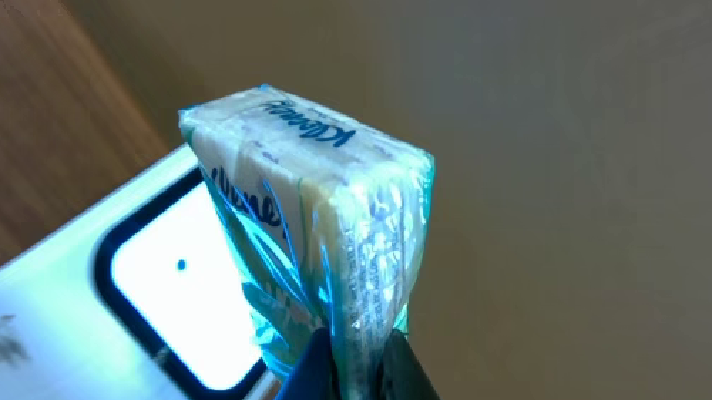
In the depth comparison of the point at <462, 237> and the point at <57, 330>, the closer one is the point at <57, 330>.
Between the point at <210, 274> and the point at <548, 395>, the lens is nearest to the point at <210, 274>.
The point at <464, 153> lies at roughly 22.9 centimetres from the camera.
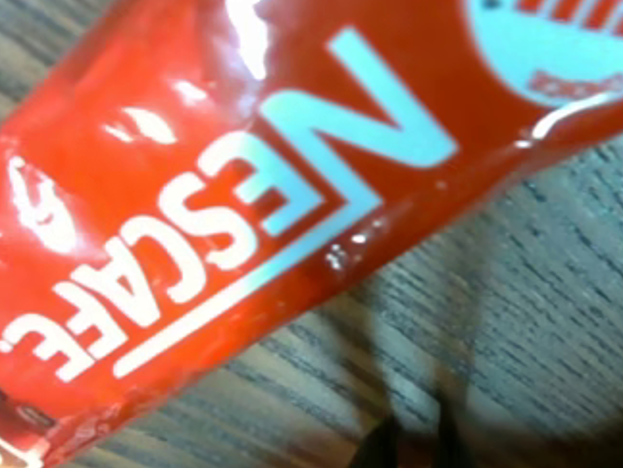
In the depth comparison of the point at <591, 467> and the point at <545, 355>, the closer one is the point at <545, 355>.
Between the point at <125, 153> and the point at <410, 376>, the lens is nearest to the point at <125, 153>.
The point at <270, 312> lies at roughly 6.7 centimetres from the camera.
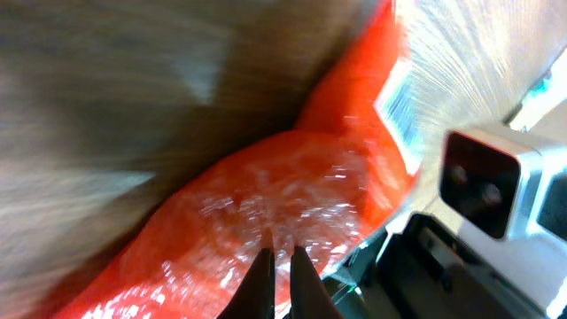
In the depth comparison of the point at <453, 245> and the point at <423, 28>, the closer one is the point at <423, 28>.
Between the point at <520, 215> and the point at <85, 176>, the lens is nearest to the point at <85, 176>.
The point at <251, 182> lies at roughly 8.8 centimetres from the camera.
